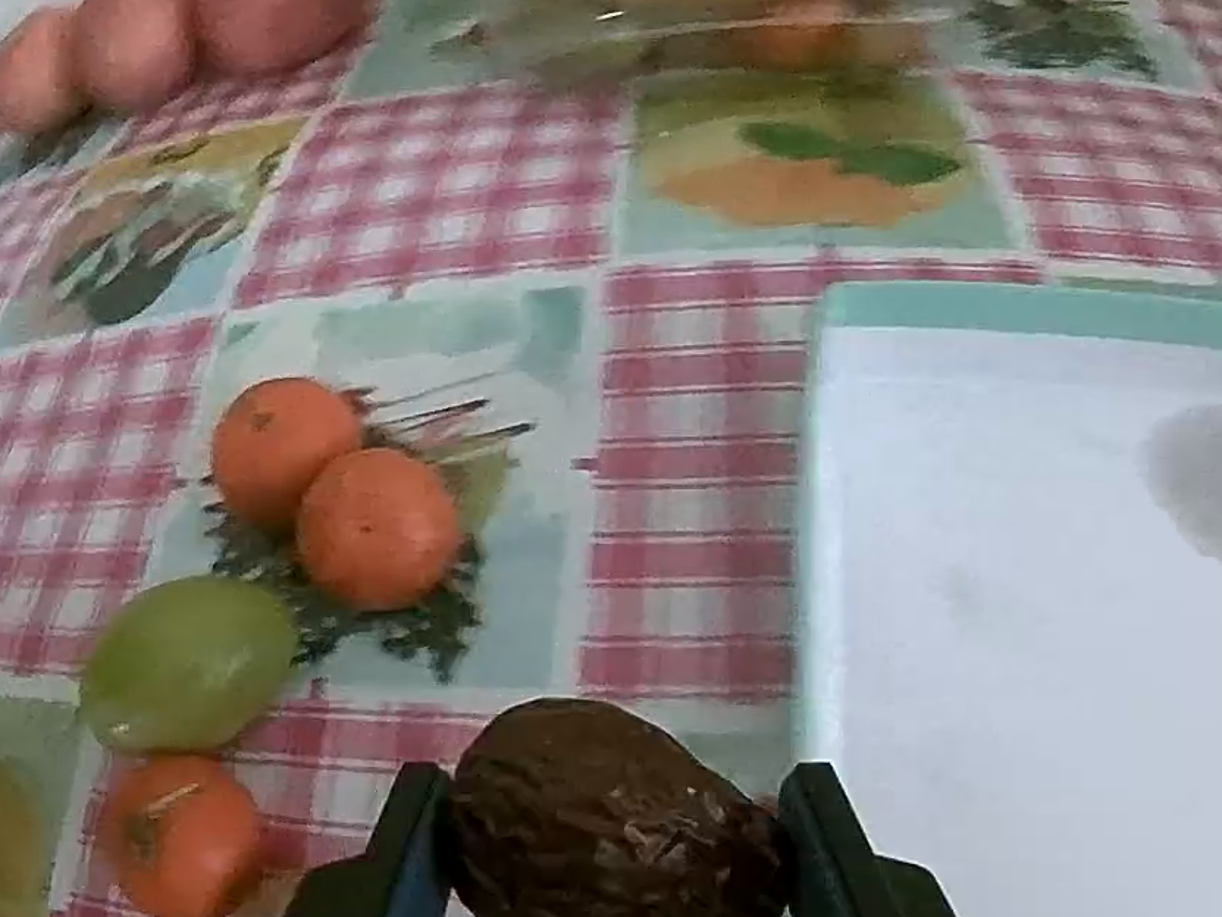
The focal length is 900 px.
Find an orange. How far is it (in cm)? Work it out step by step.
Pixel: (379, 537)
Endpoints: (338, 600), (419, 458)
Apparent span = sqrt((419 - 338)^2 + (600 - 458)^2) = 163 px
Real span: about 3.5 cm
Distance from the camera = focal length * real span / apparent span = 900 * 3.5 / 163 = 19.3 cm
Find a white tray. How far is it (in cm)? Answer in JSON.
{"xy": [1219, 637], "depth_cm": 16.7}
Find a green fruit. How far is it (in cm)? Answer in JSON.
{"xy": [191, 657], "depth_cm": 17.1}
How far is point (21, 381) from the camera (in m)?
0.268
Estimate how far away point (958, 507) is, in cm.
19.1
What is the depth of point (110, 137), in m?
0.352
